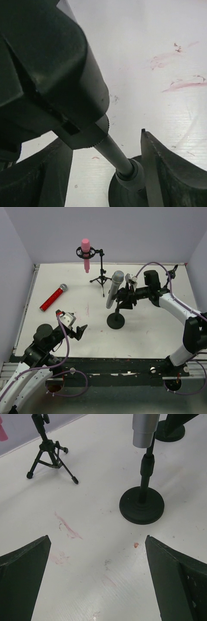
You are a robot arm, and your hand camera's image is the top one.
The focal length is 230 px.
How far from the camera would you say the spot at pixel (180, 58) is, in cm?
40.4 cm.
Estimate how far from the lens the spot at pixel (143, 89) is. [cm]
39.5 cm.
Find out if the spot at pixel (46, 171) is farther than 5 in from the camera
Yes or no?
No.
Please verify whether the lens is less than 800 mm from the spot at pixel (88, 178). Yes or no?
Yes.
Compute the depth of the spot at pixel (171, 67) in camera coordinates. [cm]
40.1 cm.
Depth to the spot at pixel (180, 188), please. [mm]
59 mm.
